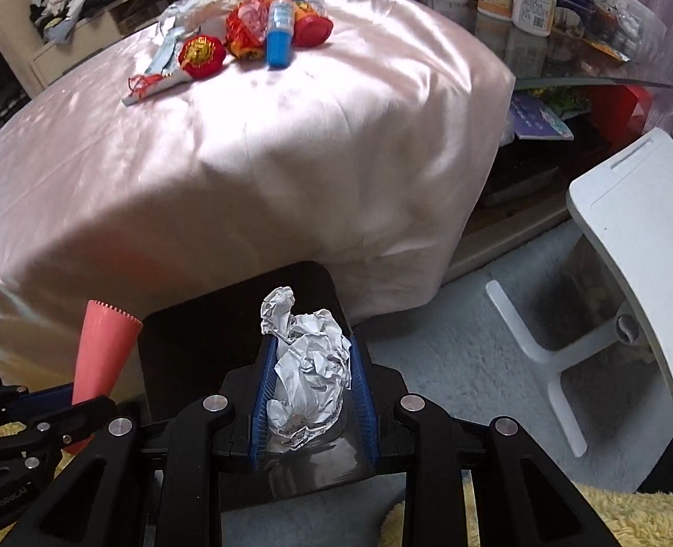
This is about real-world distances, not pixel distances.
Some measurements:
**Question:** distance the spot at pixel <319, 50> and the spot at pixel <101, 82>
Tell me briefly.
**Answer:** roughly 28.2 centimetres

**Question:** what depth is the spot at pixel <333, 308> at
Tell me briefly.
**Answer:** Looks like 26.4 centimetres.

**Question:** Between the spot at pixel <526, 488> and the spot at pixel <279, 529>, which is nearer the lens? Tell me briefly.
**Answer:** Closer: the spot at pixel <526, 488>

